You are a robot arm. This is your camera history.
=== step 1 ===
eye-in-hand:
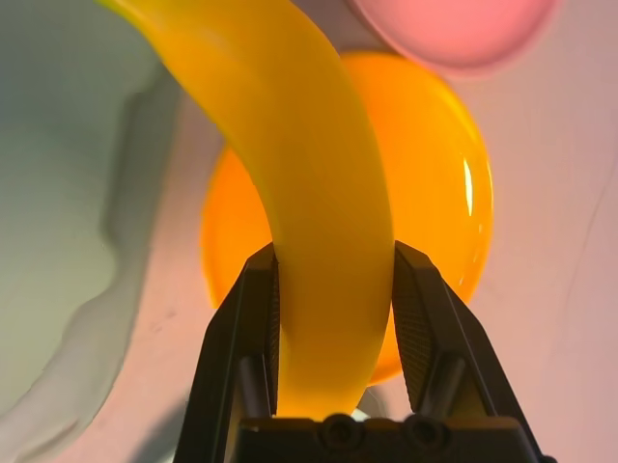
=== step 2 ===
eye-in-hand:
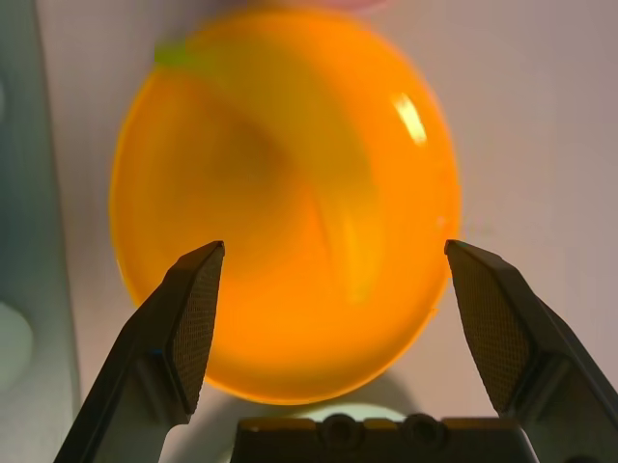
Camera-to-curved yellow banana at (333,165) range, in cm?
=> 21.9 centimetres
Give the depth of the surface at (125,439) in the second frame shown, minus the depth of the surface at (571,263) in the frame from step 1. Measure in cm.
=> -26.7 centimetres
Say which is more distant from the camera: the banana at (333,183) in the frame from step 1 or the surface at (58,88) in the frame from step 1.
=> the surface at (58,88) in the frame from step 1
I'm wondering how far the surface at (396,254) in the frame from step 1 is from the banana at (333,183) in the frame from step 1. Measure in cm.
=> 3.2 centimetres
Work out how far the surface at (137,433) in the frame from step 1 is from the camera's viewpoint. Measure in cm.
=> 21.5 centimetres
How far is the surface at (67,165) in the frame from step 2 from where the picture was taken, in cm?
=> 16.6 centimetres
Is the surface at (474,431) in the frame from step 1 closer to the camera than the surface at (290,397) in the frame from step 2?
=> yes
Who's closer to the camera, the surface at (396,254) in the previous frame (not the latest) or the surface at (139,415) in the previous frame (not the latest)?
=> the surface at (396,254) in the previous frame (not the latest)
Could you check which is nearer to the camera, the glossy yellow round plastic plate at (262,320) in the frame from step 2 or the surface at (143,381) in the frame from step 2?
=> the surface at (143,381) in the frame from step 2
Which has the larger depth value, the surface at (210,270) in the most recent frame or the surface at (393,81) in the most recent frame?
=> the surface at (393,81) in the most recent frame
